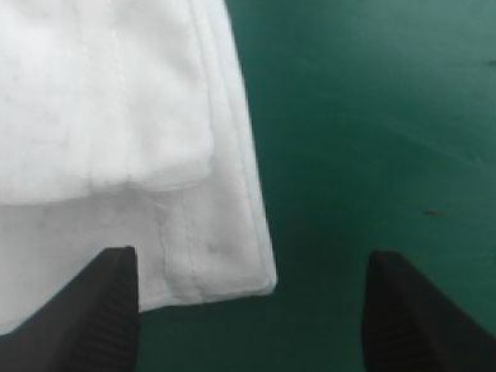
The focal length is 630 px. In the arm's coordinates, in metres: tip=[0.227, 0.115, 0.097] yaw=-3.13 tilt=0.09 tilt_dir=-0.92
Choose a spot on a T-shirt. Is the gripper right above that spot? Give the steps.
T-shirt: pixel (43, 111)
Spot straight below the gripper: (253, 266)
Offset right in the image ≈ -0.042 m
Offset up in the image ≈ 0.032 m
Image right, in the arm's axes = (cos(yaw), sin(yaw)) = (cos(-3.13), sin(-3.13)) = (-1.000, -0.012)
Image up, in the arm's axes = (-sin(yaw), cos(yaw)) = (0.012, -1.000)
Move = offset right × image right + offset up × image up = -0.042 × (-1.000, -0.012) + 0.032 × (0.012, -1.000) = (0.042, -0.031) m
Goal = tip + move = (0.227, 0.115) + (0.042, -0.031) = (0.269, 0.084) m
Distance to move = √(0.042² + (-0.031)²) = 0.052 m
Lined up (within 0.02 m)? 0.052 ≥ 0.02, so no
